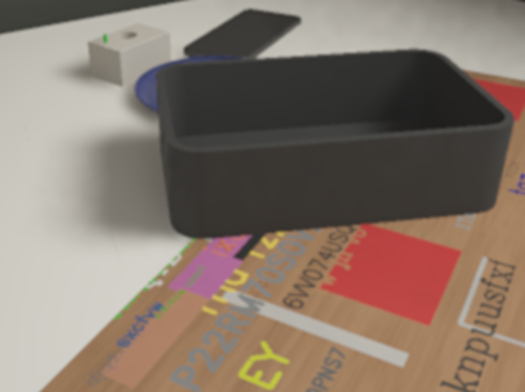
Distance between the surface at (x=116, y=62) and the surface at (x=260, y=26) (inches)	8.0 inches
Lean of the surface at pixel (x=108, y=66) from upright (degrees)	0 degrees
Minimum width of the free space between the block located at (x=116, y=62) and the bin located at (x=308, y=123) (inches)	4.7 inches
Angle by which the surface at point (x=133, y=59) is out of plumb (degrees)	0 degrees
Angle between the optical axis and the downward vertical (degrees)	57 degrees
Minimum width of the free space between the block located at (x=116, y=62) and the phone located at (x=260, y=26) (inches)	1.1 inches
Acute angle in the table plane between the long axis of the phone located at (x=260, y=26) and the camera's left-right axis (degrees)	64 degrees
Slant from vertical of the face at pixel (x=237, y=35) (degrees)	90 degrees
